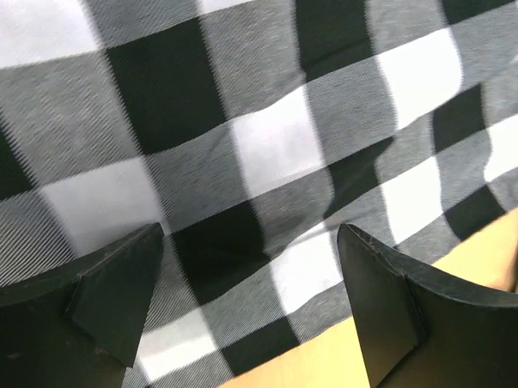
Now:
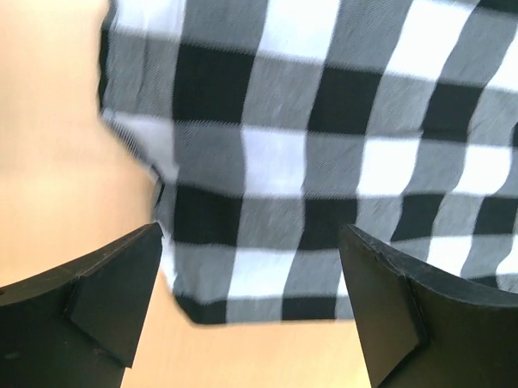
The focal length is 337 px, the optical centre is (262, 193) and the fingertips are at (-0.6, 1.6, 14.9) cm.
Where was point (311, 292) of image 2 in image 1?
[251, 327]
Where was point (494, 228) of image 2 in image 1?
[460, 133]
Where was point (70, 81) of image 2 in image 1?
out of view
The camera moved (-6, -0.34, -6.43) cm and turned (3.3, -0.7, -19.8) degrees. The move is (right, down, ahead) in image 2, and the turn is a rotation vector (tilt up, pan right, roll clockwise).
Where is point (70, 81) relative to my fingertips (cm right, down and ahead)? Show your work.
In image 1: out of view, so can't triangulate
Depth ≈ 16.0 cm
Right of the camera = (x - centre x) × depth / focal length = (70 - 262) × 16.0 / 337 = -9.1 cm
Down from the camera = (y - centre y) × depth / focal length = (81 - 193) × 16.0 / 337 = -5.3 cm
From the fingertips = (right, down, depth) - fingertips = (-9.1, -5.3, 16.0) - (-0.6, 1.6, 14.9) = (-8.5, -6.9, 1.1) cm
Would closing now pinch that exact spot? no
